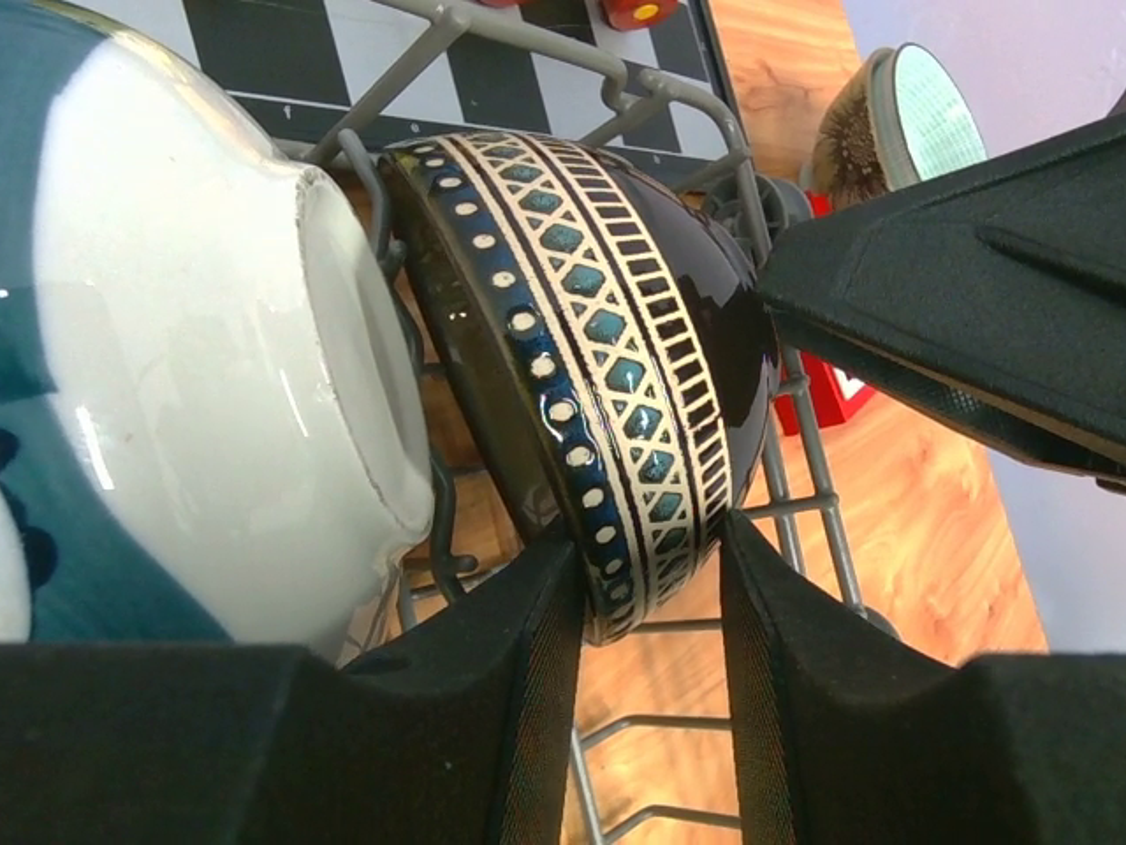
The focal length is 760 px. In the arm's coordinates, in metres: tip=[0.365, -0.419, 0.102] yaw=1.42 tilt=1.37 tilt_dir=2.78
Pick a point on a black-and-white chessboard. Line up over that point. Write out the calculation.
Black-and-white chessboard: at (298, 53)
Spot straight below the gripper: (651, 524)
Gap right in the picture: about -0.070 m
Gap up in the picture: about 0.116 m
Picture right, in the arm's axes = (cos(yaw), sin(yaw)) = (cos(1.42), sin(1.42)) = (0.150, 0.989)
Picture up, in the arm's axes = (-sin(yaw), cos(yaw)) = (-0.989, 0.150)
Move = gap right * picture right + gap up * picture up = -0.070 * (0.150, 0.989) + 0.116 * (-0.989, 0.150) = (-0.125, -0.052) m
New position = tip + move = (0.365, -0.419) + (-0.125, -0.052) = (0.240, -0.471) m
Length of the move = sqrt((-0.125)^2 + (-0.052)^2) = 0.135 m
Lined up to begin with (within 0.02 m)? 0.135 >= 0.02, so no
